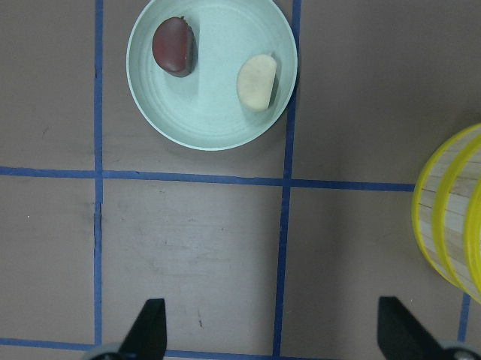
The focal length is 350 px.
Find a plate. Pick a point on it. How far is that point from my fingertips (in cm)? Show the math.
Where the fingertips would meet: at (269, 305), depth ~ 16.0 cm
Plate: at (196, 110), depth ~ 43.0 cm
Ahead = object depth - fingertip depth = 43.0 - 16.0 = 27.0 cm
Right of the fingertips ~ -7.0 cm
Down from the fingertips ~ -14.4 cm
Straight-line distance = sqrt(ahead**2 + right**2 + down**2) = sqrt(27.0**2 + (-7.0)**2 + (-14.4)**2) = 31.4 cm
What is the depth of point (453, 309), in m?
0.445
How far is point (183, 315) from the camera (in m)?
0.459
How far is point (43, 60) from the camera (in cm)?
43.3
